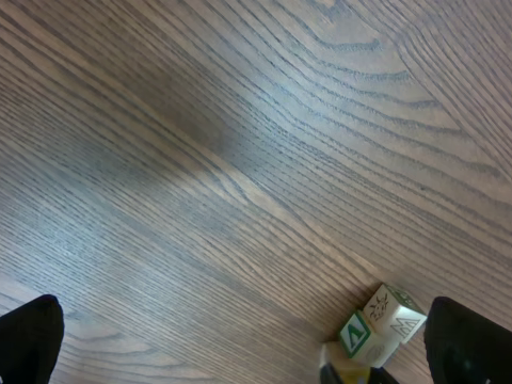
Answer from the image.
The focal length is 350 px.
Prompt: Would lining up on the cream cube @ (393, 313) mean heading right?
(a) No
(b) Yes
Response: b

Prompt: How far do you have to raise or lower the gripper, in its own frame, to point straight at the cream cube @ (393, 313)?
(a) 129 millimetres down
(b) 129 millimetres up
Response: a

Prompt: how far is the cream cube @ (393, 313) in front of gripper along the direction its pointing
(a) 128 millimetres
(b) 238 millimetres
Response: a

